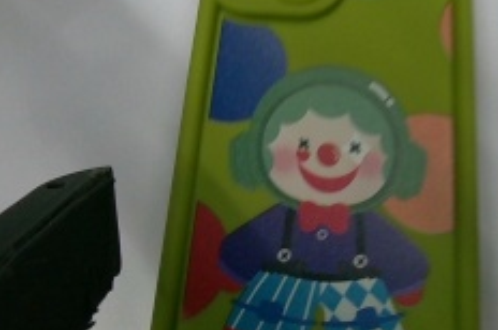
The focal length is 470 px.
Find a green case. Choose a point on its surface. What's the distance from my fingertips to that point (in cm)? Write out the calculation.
Where the fingertips would meet: at (335, 183), depth: about 11.2 cm
Green case: at (316, 311), depth: about 10.8 cm
Forward = object depth - fingertip depth = 10.8 - 11.2 = -0.4 cm
Right of the fingertips: about -0.5 cm
Down from the fingertips: about 2.9 cm
Total distance = sqrt(forward^2 + right^2 + down^2) = sqrt((-0.4)^2 + (-0.5)^2 + 2.9^2) = 3.0 cm
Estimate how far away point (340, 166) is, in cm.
11.6
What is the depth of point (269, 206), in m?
0.114
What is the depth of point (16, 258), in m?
0.060
